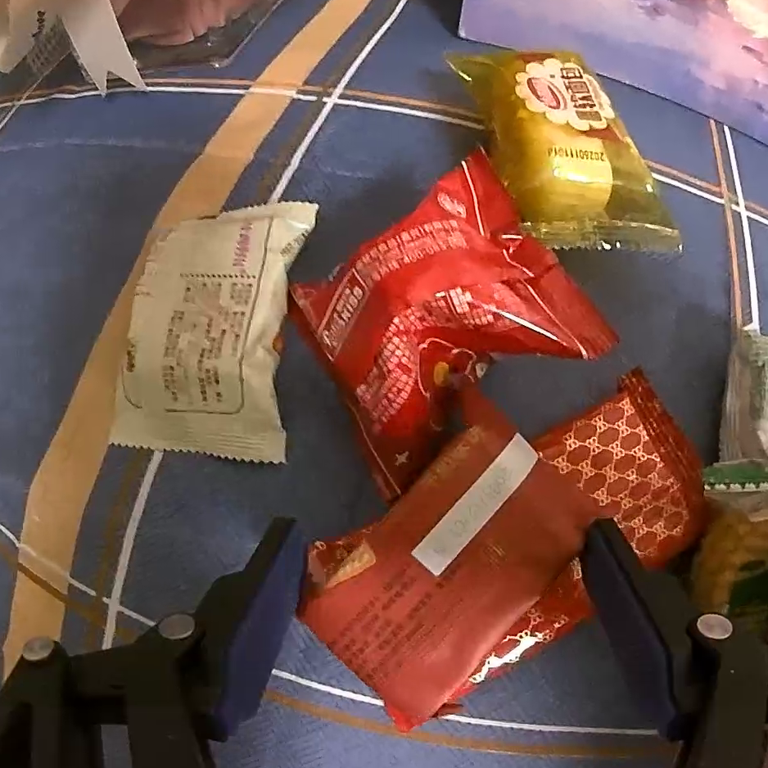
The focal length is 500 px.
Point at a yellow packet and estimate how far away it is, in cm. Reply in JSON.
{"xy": [566, 158], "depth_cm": 14.8}
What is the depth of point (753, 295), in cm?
18.4
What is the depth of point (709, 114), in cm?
22.3
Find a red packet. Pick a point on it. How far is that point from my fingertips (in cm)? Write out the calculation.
Where the fingertips would meet: at (439, 528), depth ~ 13.1 cm
Red packet: at (453, 287), depth ~ 11.5 cm
Forward = object depth - fingertip depth = 11.5 - 13.1 = -1.6 cm
Right of the fingertips ~ 0.3 cm
Down from the fingertips ~ -6.0 cm
Distance = sqrt(forward**2 + right**2 + down**2) = sqrt((-1.6)**2 + 0.3**2 + (-6.0)**2) = 6.2 cm
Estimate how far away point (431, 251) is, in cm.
11.7
